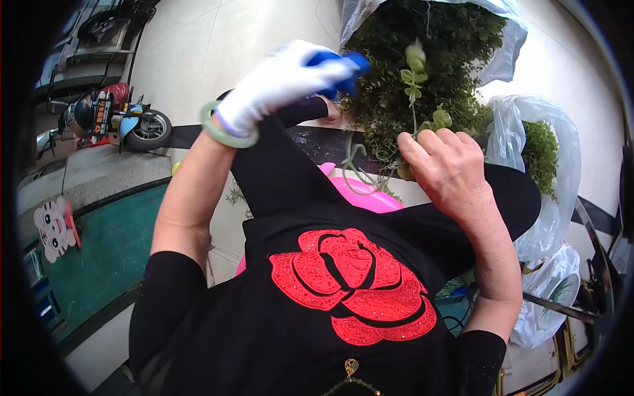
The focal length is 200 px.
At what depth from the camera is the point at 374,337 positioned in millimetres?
162

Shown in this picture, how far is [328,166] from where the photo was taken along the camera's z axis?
0.757 m

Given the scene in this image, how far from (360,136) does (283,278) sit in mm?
639

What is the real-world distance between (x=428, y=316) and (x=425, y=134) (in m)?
0.198

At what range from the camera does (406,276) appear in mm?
228

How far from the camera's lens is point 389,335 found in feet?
0.523

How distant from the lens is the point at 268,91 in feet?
0.541

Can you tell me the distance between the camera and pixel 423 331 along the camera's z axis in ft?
0.507

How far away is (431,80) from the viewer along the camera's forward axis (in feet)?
1.495

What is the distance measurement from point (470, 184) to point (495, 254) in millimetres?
113

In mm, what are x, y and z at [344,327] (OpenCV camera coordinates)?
(15, 126, 160)

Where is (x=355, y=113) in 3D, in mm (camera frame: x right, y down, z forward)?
(93, -273, 651)

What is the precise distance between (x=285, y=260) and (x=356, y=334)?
0.107m

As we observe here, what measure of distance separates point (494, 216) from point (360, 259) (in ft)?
0.574

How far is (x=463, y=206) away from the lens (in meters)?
0.186

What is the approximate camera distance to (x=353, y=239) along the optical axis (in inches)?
10.73

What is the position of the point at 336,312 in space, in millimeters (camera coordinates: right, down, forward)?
(8, 114, 171)

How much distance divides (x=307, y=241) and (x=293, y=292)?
0.106 m
